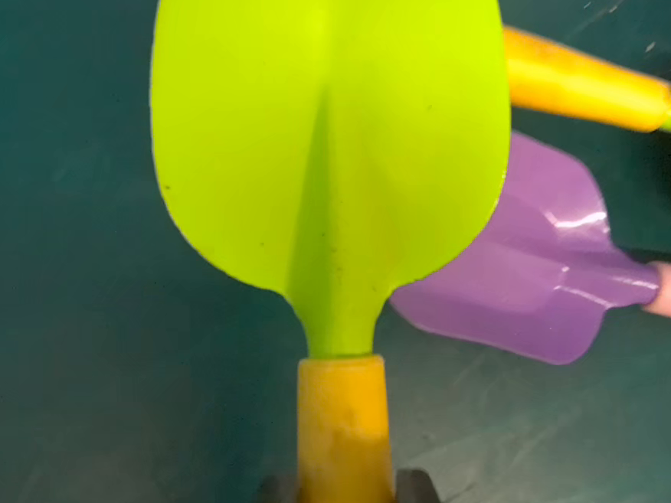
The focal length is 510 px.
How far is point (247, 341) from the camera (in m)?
0.159
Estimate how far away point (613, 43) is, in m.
0.206
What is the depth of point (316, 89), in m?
0.096
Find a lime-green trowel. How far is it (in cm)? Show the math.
Pixel: (333, 88)
Endpoints: (155, 162), (506, 162)
Span in pixels = 506 - 155 = 351 px
Physical span: about 6.6 cm
Depth = focal length * physical span / span in pixels = 510 * 6.6 / 351 = 9.6 cm
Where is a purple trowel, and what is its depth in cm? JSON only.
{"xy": [527, 292], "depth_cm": 17.0}
